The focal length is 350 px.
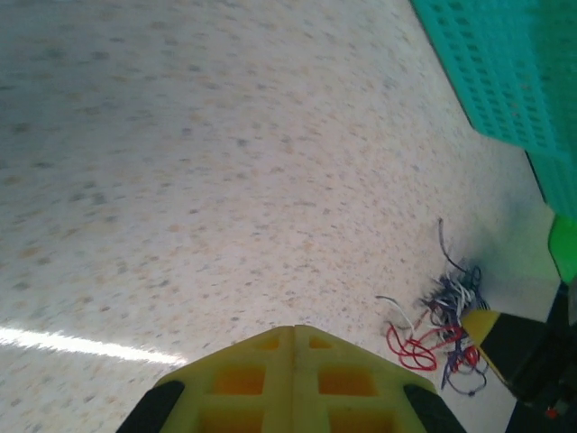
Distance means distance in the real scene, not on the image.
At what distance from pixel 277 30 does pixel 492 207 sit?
1.045 feet

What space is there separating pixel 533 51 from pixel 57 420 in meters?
0.290

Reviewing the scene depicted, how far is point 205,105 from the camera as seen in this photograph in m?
0.154

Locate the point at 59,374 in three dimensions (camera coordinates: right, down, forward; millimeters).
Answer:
(-92, 63, 139)

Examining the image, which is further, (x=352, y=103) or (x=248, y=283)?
(x=352, y=103)

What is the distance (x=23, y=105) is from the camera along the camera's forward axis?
11.5 centimetres

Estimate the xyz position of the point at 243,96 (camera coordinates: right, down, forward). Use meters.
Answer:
(-0.021, -0.056, 0.165)

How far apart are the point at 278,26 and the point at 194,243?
0.111 metres

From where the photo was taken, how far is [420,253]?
29.9 cm

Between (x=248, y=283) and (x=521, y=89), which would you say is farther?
(x=521, y=89)

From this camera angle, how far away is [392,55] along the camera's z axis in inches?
8.83

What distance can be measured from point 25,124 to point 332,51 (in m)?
0.148

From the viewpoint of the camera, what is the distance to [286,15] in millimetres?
170

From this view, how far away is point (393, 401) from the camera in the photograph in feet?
0.189

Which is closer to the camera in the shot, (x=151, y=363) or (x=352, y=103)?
(x=151, y=363)

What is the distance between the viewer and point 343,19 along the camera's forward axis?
0.633 feet

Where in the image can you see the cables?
(437,319)

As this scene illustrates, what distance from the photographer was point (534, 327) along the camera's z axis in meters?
0.288
